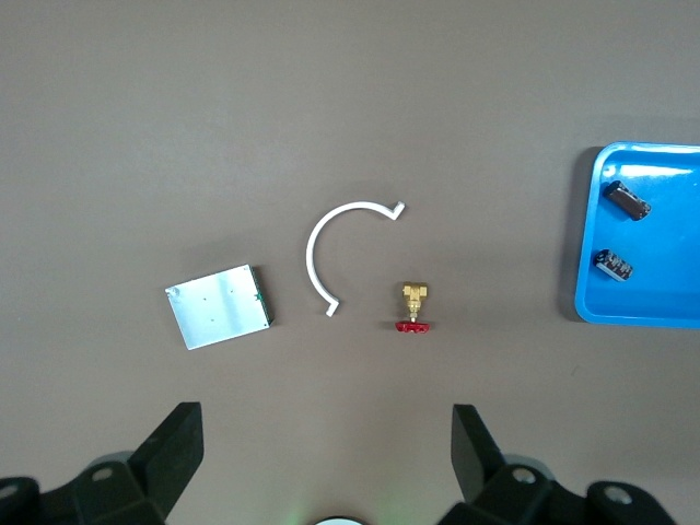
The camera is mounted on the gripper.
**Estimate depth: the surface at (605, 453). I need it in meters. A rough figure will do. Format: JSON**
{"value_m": 0.70}

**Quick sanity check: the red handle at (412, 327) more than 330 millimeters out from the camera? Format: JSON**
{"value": true}

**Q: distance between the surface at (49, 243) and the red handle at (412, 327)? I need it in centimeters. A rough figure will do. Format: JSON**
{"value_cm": 57}

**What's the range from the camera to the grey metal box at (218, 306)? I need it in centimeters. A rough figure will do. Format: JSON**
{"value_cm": 62}

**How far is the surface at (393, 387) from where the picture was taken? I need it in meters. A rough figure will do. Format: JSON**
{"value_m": 0.68}

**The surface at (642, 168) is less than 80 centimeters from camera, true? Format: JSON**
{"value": true}

